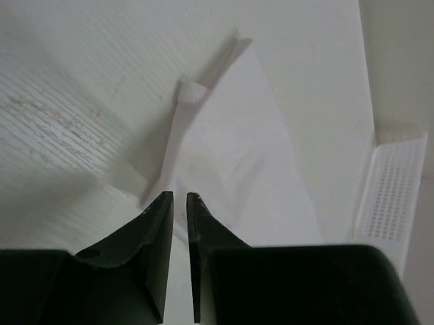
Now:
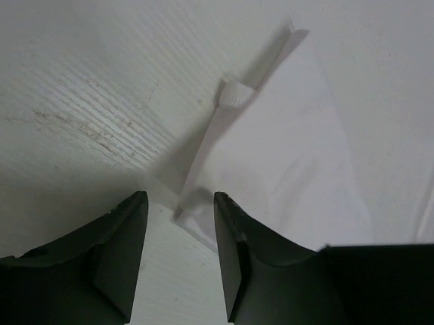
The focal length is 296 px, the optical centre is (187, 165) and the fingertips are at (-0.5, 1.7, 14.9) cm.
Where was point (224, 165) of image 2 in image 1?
[190, 156]
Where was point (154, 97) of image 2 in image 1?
[120, 91]
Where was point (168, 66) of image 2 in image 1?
[132, 63]
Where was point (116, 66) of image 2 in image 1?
[84, 61]
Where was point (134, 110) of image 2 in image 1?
[102, 102]
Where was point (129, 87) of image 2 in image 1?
[97, 80]
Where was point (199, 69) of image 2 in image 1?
[159, 68]
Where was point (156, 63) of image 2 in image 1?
[120, 60]
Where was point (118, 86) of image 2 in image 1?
[86, 79]
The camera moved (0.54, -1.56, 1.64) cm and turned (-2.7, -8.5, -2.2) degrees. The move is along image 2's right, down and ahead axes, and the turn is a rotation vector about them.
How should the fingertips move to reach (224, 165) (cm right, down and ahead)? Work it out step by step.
Match in image 1: (190, 156)
Lens distortion: small
With the camera's turn undone = (190, 156) rotated by (2.7, 8.5, 2.2) degrees = (235, 143)
Disparity in y = 143 - 165 = -22 px
Pixels from centre = 143 - 165 = -22 px
Depth = (focal length * move down - pixels from centre * move ahead) / disparity = (296 * (-1.56) - (-22) * 1.64) / (-22) = (-461.76 - (-36.08)) / (-22) = -425.68 / (-22) = 19.3 cm
Right of the camera = (x - centre x) * depth / focal length = (224 - 187) * 19.3 / 296 = 2.4 cm
Down from the camera = (y - centre y) * depth / focal length = (165 - 165) * 19.3 / 296 = 0.0 cm
Offset = (right, down, depth) - fingertips = (2.4, 0.0, 19.3) - (-0.5, 1.7, 14.9) = (2.9, -1.7, 4.4) cm
Would closing now pinch that exact spot? no
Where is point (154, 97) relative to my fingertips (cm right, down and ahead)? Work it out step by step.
Match in image 1: (120, 91)
Lens distortion: small
With the camera's turn undone = (120, 91) rotated by (2.7, 8.5, 2.2) degrees = (168, 76)
Disparity in y = 76 - 97 = -21 px
Pixels from centre = 76 - 165 = -89 px
Depth = (focal length * move down - pixels from centre * move ahead) / disparity = (296 * (-1.56) - (-89) * 1.64) / (-21) = (-461.76 - (-145.96)) / (-21) = -315.8 / (-21) = 15.0 cm
Right of the camera = (x - centre x) * depth / focal length = (154 - 187) * 15.0 / 296 = -1.7 cm
Down from the camera = (y - centre y) * depth / focal length = (97 - 165) * 15.0 / 296 = -3.4 cm
Offset = (right, down, depth) - fingertips = (-1.7, -3.4, 15.0) - (-0.5, 1.7, 14.9) = (-1.2, -5.1, 0.1) cm
Would closing now pinch that exact spot? no
